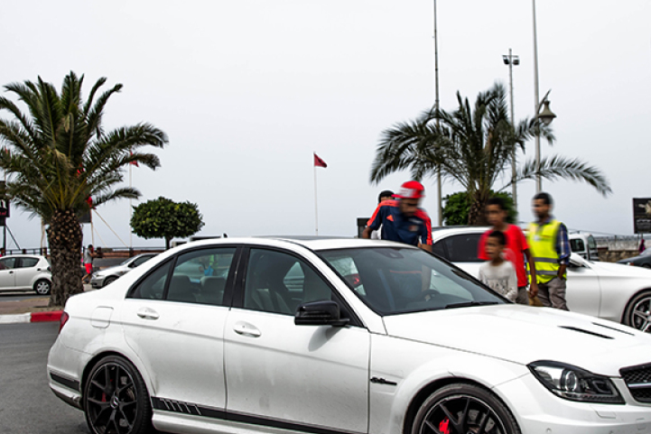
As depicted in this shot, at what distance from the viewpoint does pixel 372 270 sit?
18.3 ft

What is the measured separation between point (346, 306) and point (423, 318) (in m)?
0.48

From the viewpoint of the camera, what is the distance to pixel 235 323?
5.58m

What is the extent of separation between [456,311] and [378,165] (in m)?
17.7

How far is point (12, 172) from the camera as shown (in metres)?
22.2

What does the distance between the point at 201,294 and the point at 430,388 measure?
1.93 m

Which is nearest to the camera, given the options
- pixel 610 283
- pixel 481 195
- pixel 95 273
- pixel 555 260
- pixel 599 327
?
pixel 599 327

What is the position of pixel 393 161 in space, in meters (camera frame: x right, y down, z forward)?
(1.75, -1.42, 22.61)

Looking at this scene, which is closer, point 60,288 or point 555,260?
point 555,260

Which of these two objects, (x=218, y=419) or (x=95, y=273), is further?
(x=95, y=273)

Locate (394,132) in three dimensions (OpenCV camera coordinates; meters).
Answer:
(1.76, -2.17, 22.41)

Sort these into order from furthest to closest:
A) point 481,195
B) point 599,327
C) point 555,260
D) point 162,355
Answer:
1. point 481,195
2. point 555,260
3. point 162,355
4. point 599,327

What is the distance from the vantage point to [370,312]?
5.09 meters

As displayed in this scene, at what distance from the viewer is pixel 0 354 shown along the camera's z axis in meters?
12.0

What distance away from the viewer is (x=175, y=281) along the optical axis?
619cm

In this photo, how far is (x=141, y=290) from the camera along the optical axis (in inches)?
250

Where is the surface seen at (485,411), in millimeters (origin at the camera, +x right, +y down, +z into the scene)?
(816, 995, 4477)

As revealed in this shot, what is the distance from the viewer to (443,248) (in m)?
11.4

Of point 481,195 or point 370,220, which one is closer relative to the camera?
point 370,220

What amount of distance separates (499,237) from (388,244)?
5.77 feet

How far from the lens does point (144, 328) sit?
19.9ft

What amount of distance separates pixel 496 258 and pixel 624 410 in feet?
10.4

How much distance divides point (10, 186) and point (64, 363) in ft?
55.5
